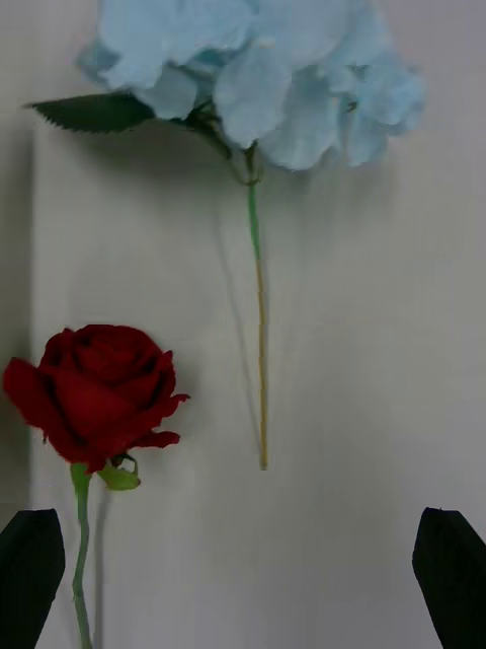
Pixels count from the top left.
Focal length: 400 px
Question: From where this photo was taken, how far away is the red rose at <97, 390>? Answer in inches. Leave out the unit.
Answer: 7

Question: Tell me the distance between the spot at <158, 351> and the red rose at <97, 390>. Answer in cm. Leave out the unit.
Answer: 6

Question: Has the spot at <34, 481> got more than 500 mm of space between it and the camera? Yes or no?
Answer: no

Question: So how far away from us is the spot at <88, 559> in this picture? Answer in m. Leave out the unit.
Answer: 0.24

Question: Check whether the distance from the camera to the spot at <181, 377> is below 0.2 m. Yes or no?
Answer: no

